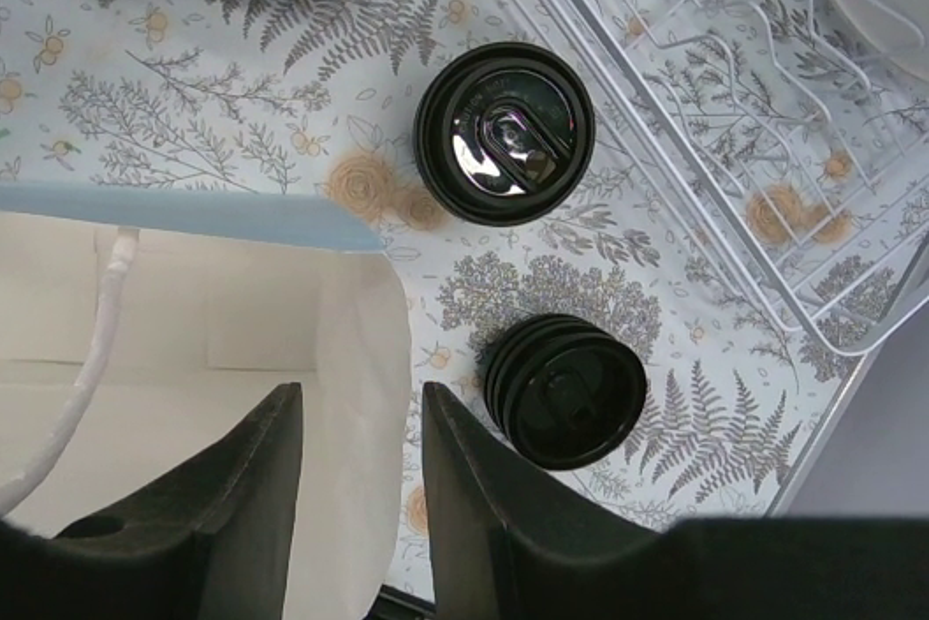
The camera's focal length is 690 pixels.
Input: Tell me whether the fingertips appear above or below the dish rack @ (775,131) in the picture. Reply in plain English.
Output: The fingertips appear below the dish rack @ (775,131) in the picture.
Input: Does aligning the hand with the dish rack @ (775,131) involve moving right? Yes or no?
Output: Yes.
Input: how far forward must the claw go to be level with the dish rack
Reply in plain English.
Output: Depth-wise, along the approach, the dish rack lies in front of the fingers by 30.2 cm.
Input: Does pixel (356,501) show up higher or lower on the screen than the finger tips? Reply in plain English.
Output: Pixel (356,501) is lower in the image.
